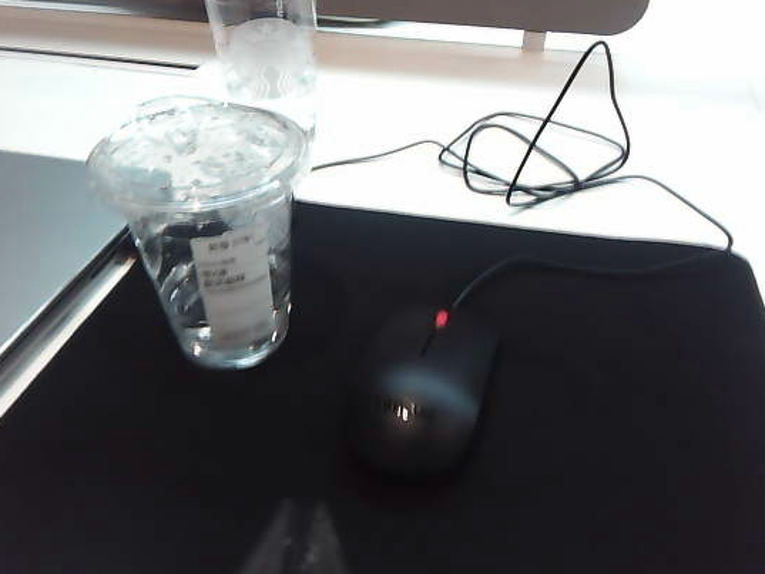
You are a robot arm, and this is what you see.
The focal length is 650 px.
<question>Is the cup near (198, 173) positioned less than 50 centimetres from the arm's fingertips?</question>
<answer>yes</answer>
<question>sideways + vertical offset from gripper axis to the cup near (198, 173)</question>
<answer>6.5 centimetres to the left, 2.2 centimetres down</answer>
